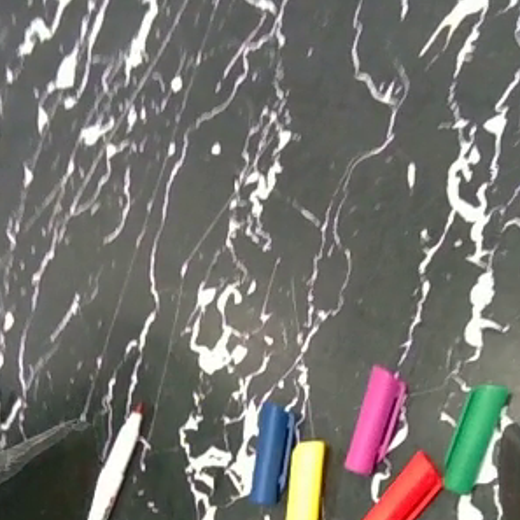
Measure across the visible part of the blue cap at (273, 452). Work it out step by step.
Actual size ~ 4.1 cm
Endpoints: (268, 505), (279, 406)
Size in the image = sqrt((279 - 268)**2 + (505 - 406)**2) = 100 px
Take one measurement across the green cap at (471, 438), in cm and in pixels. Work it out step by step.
Actual size ~ 4.1 cm
Endpoints: (451, 489), (493, 385)
Size in the image = sqrt((493 - 451)**2 + (489 - 385)**2) = 112 px
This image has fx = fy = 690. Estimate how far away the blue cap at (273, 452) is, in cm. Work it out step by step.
Depth = focal length * actual size / size in the image = 690 * 4.1 / 100 = 28.3 cm
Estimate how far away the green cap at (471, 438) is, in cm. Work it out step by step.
Depth = focal length * actual size / size in the image = 690 * 4.1 / 112 = 25.3 cm
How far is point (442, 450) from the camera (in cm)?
26.4
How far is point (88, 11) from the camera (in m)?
0.387
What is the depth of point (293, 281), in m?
0.304
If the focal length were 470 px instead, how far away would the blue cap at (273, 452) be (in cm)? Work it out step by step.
Depth = focal length * actual size / size in the image = 470 * 4.1 / 100 = 19.3 cm
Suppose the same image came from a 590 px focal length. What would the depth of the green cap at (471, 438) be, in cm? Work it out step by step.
Depth = focal length * actual size / size in the image = 590 * 4.1 / 112 = 21.6 cm
